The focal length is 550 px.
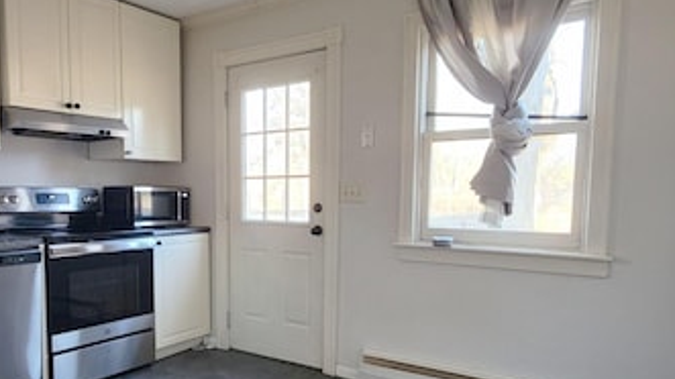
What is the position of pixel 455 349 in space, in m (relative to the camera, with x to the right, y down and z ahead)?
(0.62, 0.88, 3.04)

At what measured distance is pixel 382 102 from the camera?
10.8 feet

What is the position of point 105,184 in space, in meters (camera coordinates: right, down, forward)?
(-1.69, -0.04, 3.83)

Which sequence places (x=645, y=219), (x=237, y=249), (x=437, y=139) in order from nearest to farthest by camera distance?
(x=645, y=219)
(x=437, y=139)
(x=237, y=249)

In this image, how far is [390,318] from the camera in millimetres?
3234

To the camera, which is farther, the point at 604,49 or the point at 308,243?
the point at 308,243

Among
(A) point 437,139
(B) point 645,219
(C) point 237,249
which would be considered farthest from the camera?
(C) point 237,249

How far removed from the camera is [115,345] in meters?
3.15

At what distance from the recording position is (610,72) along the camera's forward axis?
2.72 meters

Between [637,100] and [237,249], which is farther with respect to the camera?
[237,249]

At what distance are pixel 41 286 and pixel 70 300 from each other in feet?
0.69

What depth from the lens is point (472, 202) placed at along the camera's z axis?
3076 mm

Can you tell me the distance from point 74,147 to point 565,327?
3148 millimetres

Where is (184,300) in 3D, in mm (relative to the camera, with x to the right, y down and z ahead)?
(-1073, 774, 3674)

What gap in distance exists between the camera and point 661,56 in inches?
104

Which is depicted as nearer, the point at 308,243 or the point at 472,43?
the point at 472,43

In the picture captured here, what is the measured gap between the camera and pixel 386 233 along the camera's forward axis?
3.27 metres

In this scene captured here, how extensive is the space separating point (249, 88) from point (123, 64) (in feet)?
2.79

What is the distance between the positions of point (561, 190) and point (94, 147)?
287 cm

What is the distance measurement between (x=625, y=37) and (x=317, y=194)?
1.73m

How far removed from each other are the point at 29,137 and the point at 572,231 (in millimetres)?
3143

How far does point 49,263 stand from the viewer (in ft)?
9.25

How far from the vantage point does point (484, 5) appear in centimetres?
297
